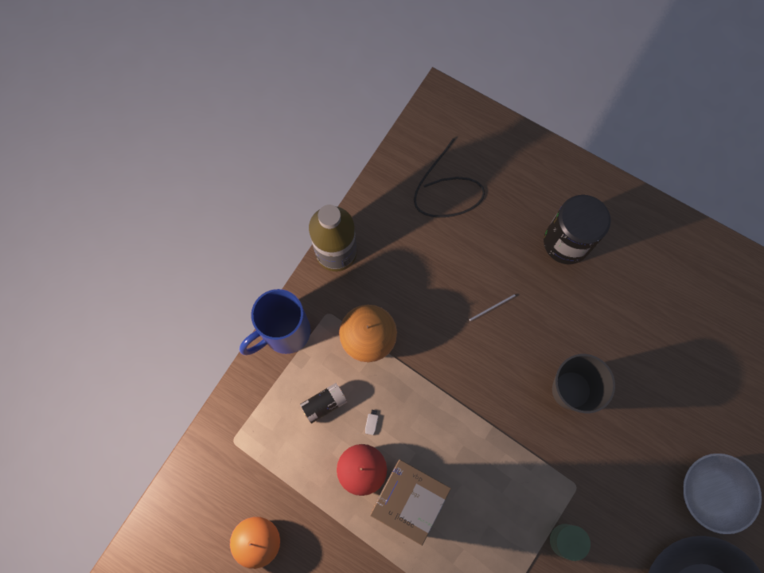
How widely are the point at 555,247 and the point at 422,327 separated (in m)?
0.231

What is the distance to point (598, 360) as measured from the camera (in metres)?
1.027

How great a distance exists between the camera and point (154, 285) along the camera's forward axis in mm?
1758

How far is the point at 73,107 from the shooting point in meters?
1.883

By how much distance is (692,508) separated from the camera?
1033 millimetres

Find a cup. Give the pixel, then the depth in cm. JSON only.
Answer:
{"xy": [583, 383], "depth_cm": 108.8}

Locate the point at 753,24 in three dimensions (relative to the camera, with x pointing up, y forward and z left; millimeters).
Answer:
(694, 1947, -983)

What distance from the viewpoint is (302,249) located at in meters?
1.782

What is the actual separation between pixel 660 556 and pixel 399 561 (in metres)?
0.360

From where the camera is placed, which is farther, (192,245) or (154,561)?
(192,245)

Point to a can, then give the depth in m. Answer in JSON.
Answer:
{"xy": [576, 229], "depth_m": 1.040}

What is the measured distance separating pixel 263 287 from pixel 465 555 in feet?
2.995

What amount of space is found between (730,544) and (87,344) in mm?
1384

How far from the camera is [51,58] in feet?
6.298

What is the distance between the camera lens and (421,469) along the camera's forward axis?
3.469 ft

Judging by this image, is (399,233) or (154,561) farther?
(399,233)

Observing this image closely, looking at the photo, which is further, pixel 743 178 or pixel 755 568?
pixel 743 178

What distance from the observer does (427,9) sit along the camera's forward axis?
6.427 feet

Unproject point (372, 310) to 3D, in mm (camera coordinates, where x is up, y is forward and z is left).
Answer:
(-35, 1047, 14)
